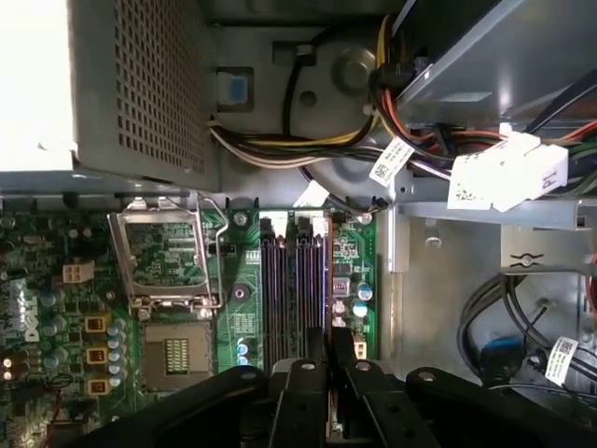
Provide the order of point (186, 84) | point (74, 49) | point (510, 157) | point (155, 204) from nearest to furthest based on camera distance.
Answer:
point (74, 49) → point (510, 157) → point (186, 84) → point (155, 204)

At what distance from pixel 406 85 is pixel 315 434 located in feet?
0.460

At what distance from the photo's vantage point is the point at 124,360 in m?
0.215

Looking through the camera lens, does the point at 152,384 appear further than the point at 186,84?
Yes

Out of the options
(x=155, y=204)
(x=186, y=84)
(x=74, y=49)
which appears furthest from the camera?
(x=155, y=204)

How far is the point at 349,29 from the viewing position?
0.216 m

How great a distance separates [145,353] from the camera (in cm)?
21.5

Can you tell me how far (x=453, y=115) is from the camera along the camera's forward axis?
0.187 m

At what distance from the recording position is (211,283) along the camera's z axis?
0.697 ft

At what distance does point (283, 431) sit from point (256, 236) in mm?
142

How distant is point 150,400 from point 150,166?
0.171 meters

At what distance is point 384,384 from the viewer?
0.347ft

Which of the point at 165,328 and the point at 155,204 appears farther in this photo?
the point at 165,328

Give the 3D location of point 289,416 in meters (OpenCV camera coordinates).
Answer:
(-0.002, 0.043, 0.084)

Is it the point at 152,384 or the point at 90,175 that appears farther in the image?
the point at 152,384

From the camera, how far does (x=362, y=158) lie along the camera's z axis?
210 millimetres

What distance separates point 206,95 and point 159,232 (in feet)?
0.268

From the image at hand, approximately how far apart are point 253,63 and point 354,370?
0.593ft

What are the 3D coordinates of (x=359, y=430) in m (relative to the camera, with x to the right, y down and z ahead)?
(0.016, 0.052, 0.095)

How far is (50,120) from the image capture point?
69 millimetres

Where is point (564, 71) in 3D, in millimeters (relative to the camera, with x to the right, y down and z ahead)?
(92, -54, 127)

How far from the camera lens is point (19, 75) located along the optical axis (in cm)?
6.8

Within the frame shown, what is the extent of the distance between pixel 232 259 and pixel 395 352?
0.121m
